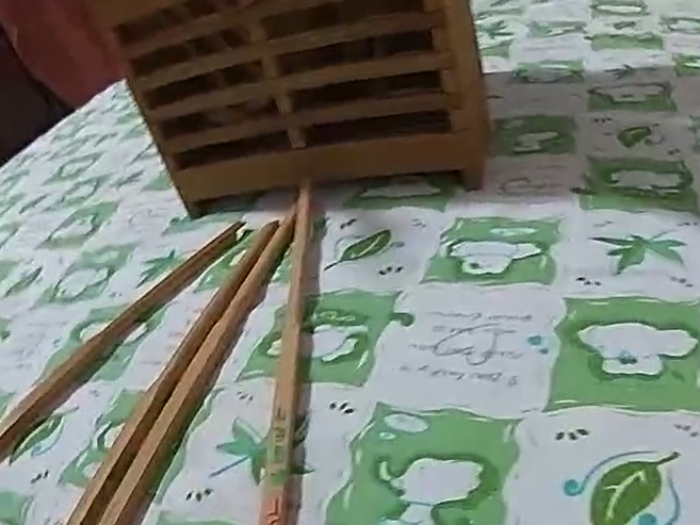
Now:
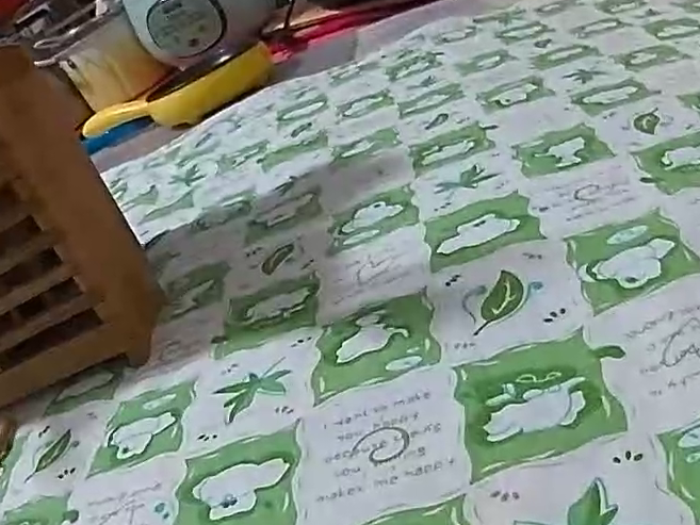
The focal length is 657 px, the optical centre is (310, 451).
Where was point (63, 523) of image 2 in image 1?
[390, 324]
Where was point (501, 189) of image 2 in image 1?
out of view
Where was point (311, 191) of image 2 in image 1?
[660, 84]
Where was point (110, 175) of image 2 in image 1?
hidden
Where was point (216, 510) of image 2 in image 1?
[611, 363]
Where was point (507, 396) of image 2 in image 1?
out of view
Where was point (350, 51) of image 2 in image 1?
out of view
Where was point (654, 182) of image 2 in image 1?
out of view
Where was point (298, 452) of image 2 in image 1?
out of view
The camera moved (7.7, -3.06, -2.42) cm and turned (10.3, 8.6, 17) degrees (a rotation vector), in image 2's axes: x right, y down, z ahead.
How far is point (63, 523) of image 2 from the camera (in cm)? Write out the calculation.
Same point in image 1: (390, 324)
Lens distortion: too large to triangulate
Estimated depth ≈ 22.4 cm
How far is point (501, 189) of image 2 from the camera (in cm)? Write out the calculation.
Same point in image 1: out of view, so can't triangulate
Estimated depth ≈ 25.1 cm
